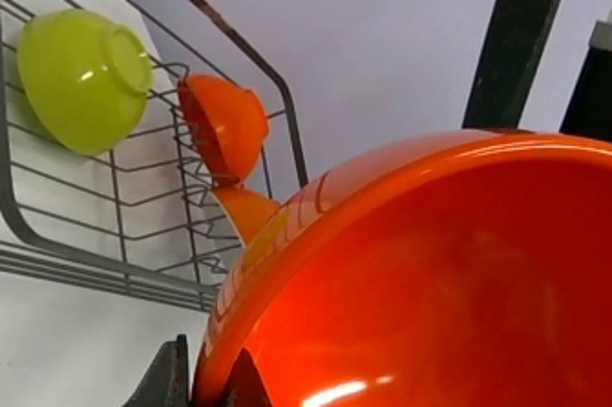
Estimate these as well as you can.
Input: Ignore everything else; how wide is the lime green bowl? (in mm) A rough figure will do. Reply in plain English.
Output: About 95 mm across.
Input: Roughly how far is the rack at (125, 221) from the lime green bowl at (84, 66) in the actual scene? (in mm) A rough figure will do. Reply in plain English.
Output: Around 146 mm, point to point.
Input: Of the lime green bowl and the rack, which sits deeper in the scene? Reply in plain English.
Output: I'd go with the rack.
